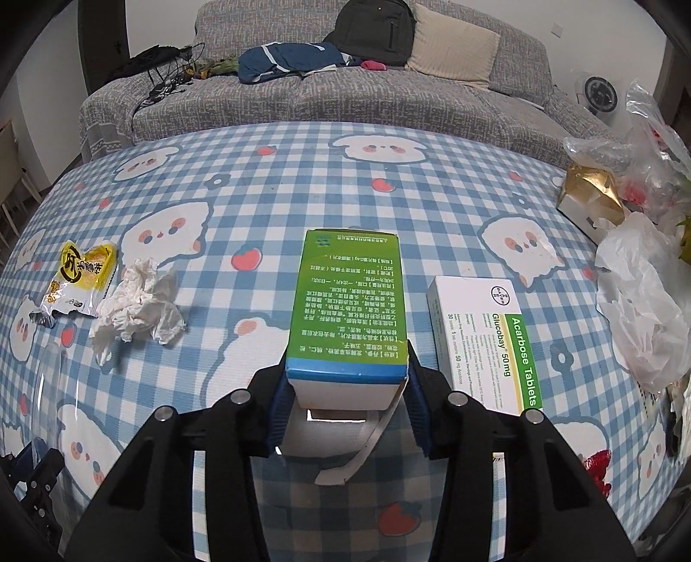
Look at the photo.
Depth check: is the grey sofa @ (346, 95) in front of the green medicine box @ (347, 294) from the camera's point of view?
No
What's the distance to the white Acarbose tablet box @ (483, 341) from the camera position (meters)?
0.137 meters
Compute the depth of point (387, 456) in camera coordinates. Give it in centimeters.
11.9 centimeters
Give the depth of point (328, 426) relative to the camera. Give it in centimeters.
12.7 centimeters
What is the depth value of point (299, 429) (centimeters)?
12.4 centimeters
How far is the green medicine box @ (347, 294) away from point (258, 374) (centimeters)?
4.9 centimeters
